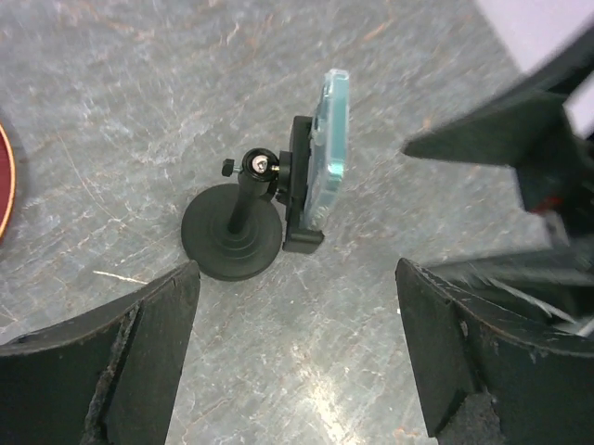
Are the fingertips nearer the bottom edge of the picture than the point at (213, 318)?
no
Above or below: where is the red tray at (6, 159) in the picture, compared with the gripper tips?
above
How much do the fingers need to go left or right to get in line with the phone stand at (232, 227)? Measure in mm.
71 mm left
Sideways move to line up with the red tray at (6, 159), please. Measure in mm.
294 mm left
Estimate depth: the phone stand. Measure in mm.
382 mm
